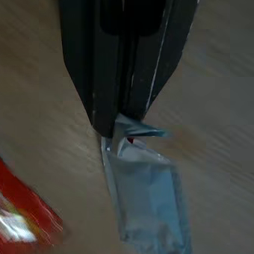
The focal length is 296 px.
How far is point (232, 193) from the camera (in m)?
0.149
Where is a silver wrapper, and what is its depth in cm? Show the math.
Location: (149, 198)
Edge pixels: (114, 206), (181, 190)
Apparent span = √((181 − 114)² + (206 − 190)²) = 69 px
Physical span ≈ 3.2 cm
Distance from the camera = focal length × physical span / apparent span = 296 × 3.2 / 69 = 13.7 cm
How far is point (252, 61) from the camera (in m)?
0.121
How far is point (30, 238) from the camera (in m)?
0.156
